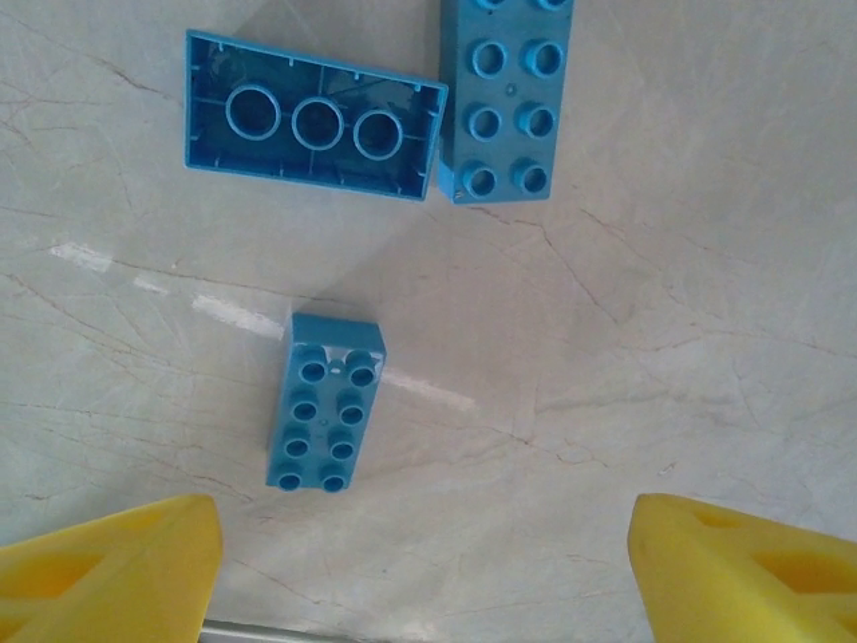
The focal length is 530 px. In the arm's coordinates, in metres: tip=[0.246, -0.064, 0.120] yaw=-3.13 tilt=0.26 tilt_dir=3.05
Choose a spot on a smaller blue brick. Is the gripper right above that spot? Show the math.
Smaller blue brick: at (338, 355)
Spot straight below the gripper: (345, 290)
Offset right in the picture ~ -0.006 m
Offset up in the picture ~ -0.015 m
Picture right, in the arm's axes = (cos(yaw), sin(yaw)) = (cos(-3.13), sin(-3.13)) = (-1.000, -0.012)
Picture up, in the arm's axes = (-sin(yaw), cos(yaw)) = (0.012, -1.000)
Move = offset right * picture right + offset up * picture up = -0.006 * (-1.000, -0.012) + (-0.015) * (0.012, -1.000) = (0.006, 0.015) m
Goal = tip + move = (0.246, -0.064) + (0.006, 0.015) = (0.252, -0.049) m
Distance to move = sqrt(0.006**2 + 0.015**2) = 0.016 m
Lined up (within 0.02 m)? 0.016 < 0.02, so yes
